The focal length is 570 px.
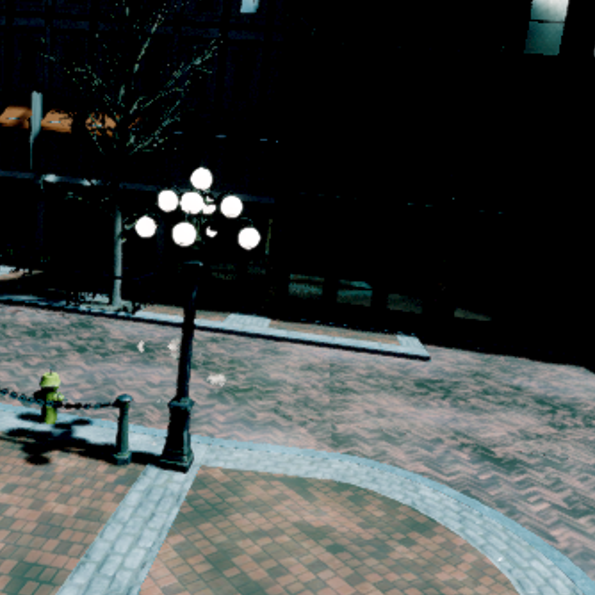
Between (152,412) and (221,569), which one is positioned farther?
(152,412)

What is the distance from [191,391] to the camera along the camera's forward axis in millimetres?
10414

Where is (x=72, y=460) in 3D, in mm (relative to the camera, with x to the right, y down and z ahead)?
(-2844, 2054, 6840)

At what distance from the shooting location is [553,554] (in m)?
6.63

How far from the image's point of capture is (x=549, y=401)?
1301 cm

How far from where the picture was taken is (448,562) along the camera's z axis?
621cm

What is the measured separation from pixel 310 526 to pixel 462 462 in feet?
11.7

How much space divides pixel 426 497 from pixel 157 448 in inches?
140

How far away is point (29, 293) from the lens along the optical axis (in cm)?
1694

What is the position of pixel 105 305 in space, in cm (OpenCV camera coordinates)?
(-574, 26, 1635)

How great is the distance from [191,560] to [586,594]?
3926 millimetres

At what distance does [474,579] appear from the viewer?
5.98 meters

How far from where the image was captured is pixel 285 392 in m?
11.1

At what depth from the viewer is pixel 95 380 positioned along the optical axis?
10.2m

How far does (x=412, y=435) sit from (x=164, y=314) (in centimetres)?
883

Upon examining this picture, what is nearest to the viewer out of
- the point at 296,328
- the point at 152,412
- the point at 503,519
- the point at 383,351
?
the point at 503,519

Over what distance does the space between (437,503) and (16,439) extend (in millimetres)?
5519

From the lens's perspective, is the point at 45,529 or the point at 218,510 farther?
the point at 218,510

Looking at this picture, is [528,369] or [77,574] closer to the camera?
[77,574]

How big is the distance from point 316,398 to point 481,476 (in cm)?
343

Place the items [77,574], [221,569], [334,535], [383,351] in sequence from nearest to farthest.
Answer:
[77,574] → [221,569] → [334,535] → [383,351]

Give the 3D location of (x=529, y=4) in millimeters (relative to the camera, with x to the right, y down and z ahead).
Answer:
(6195, -7953, 16450)

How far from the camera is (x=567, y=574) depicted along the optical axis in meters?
6.29
